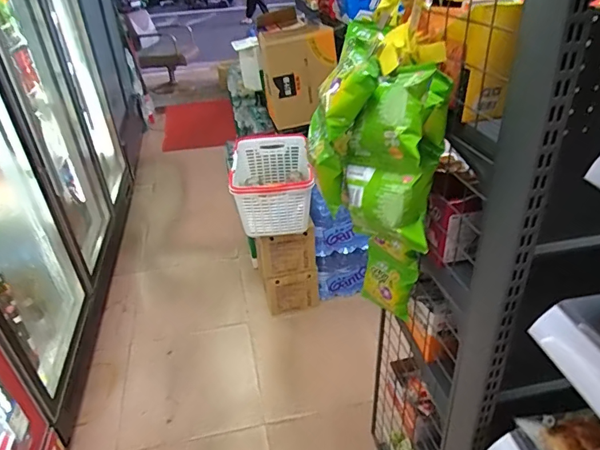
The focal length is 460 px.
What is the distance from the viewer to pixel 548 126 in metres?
0.461

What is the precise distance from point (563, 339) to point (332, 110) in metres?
0.377

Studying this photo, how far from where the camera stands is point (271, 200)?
1682mm

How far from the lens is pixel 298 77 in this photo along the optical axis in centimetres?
185.3

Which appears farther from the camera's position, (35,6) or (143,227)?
(143,227)

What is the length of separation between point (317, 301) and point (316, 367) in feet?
1.127

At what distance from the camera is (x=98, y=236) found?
2163 mm

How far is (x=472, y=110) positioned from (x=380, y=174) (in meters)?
0.149

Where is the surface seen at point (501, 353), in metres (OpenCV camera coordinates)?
(0.273, 0.174, 0.622)

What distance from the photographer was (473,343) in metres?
0.647

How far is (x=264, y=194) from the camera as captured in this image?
1669 millimetres

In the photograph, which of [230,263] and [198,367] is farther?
[230,263]

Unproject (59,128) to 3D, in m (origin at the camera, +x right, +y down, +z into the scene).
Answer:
(-1.141, -0.455, 2.157)

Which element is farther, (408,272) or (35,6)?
(35,6)

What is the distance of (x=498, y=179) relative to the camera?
1.786 ft

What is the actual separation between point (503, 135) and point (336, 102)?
20.3cm

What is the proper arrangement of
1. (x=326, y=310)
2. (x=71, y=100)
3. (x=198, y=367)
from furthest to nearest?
1. (x=71, y=100)
2. (x=326, y=310)
3. (x=198, y=367)

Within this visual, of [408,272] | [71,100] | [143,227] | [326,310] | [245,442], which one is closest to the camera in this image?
[408,272]

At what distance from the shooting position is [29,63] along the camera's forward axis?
2035mm

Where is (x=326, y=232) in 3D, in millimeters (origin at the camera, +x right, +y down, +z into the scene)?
(112, 31, 1912)

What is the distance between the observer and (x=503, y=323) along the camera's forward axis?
0.595m

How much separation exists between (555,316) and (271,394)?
1329 millimetres

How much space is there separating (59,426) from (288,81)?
1.473 metres
